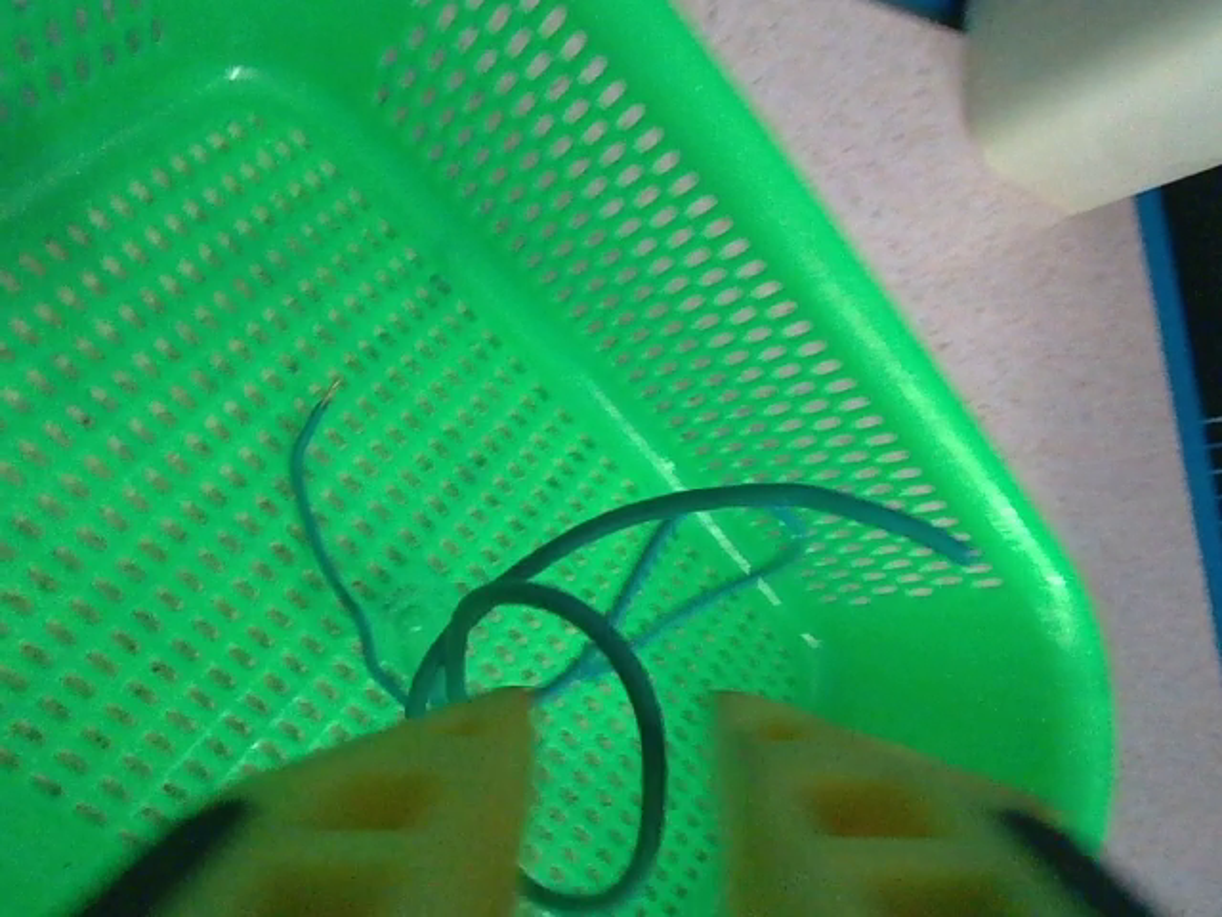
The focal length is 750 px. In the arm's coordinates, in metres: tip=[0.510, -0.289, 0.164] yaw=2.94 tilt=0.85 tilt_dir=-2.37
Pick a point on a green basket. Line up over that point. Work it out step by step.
Green basket: at (510, 218)
Spot straight below the gripper: (355, 657)
Gap right in the image ≈ 0.030 m
Gap up in the image ≈ 0.131 m
Image right, in the arm's axes = (cos(yaw), sin(yaw)) = (cos(2.94), sin(2.94)) = (-0.980, 0.200)
Image up, in the arm's axes = (-sin(yaw), cos(yaw)) = (-0.200, -0.980)
Move = gap right × image right + gap up × image up = 0.030 × (-0.980, 0.200) + 0.131 × (-0.200, -0.980) = (-0.056, -0.122) m
Goal = tip + move = (0.510, -0.289) + (-0.056, -0.122) = (0.454, -0.411) m
Length of the move = √((-0.056)² + (-0.122)²) = 0.134 m
Lined up to begin with (within 0.02 m)? 0.134 ≥ 0.02, so no
